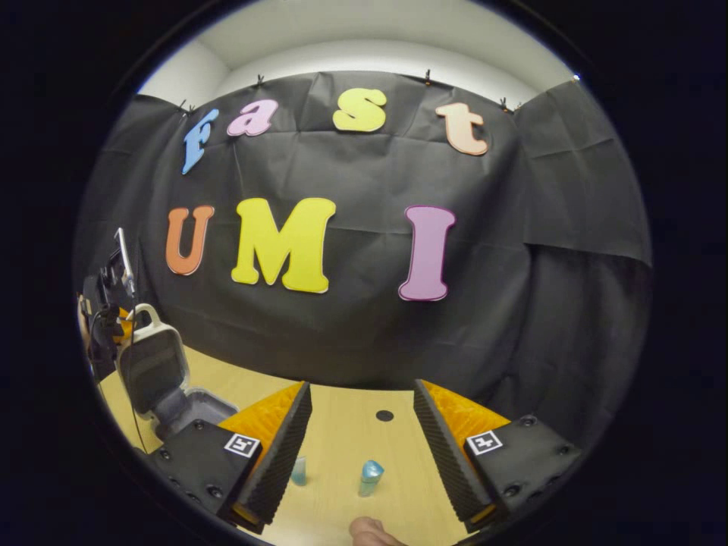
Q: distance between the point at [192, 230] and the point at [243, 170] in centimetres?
34.2 cm.
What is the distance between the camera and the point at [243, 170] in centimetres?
72.3 cm.
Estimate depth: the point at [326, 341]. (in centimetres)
71.9 cm.
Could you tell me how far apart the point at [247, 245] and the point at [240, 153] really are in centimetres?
42.8 cm.
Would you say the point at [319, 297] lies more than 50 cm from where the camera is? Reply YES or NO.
YES.
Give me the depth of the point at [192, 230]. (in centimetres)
76.5 cm.
